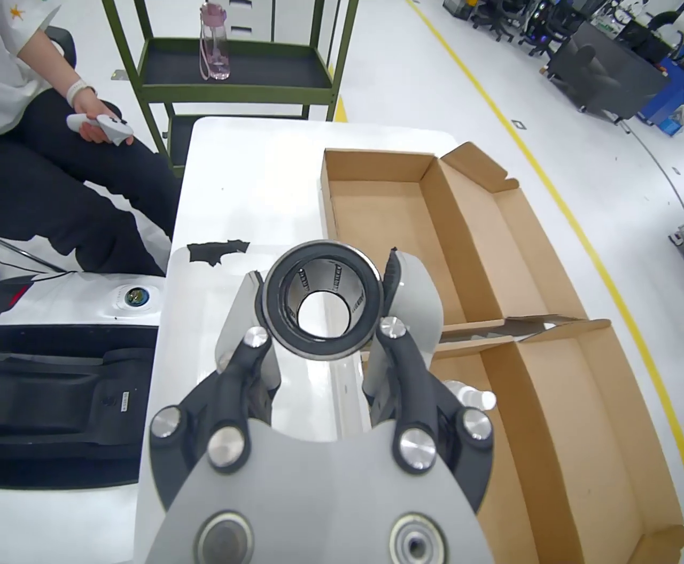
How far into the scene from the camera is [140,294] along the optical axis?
0.560 m

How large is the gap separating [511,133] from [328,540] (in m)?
2.388

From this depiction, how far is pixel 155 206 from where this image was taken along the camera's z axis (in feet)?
2.172

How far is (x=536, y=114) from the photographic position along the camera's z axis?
1977mm

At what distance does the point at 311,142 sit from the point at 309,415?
1.622 feet

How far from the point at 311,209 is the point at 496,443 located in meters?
0.443

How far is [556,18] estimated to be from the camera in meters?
2.468

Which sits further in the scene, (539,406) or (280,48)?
(280,48)

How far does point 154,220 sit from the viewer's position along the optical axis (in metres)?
0.710

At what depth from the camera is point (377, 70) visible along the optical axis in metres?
1.889

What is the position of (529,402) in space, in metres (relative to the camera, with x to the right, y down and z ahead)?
(0.242, 0.162, 0.294)

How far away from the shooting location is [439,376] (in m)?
0.346

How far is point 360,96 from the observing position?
1683mm

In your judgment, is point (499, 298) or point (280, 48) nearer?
point (499, 298)

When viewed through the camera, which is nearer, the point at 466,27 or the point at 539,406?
the point at 539,406

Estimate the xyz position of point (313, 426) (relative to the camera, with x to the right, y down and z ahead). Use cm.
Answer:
(-2.3, 19.1, 30.6)

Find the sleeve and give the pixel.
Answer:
[320,270]

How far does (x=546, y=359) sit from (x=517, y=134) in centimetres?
210.2
